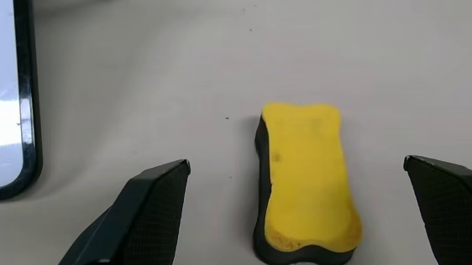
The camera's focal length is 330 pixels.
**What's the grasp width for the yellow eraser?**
0.032 meters

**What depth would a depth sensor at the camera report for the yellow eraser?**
0.118 meters

